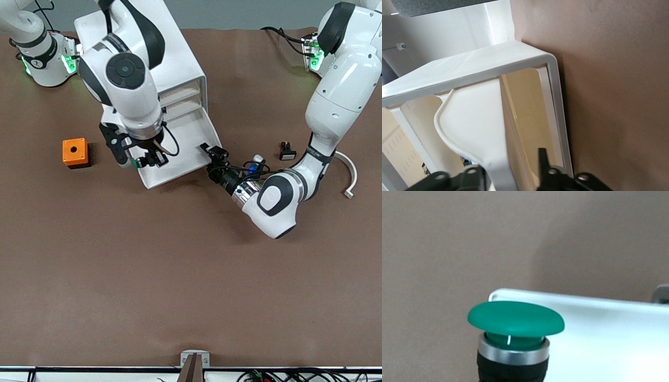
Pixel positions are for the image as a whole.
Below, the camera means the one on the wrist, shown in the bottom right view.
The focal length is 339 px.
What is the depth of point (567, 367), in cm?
26.8
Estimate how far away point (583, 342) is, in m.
0.26
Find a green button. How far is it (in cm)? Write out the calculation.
Position in the image: (515, 318)
Edges: (470, 323), (564, 328)
Apparent span = sqrt((564 - 470)^2 + (328 - 323)^2) = 94 px
Actual span: about 3.8 cm
Distance = focal length * actual span / apparent span = 339 * 3.8 / 94 = 13.7 cm
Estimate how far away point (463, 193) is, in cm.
33.0
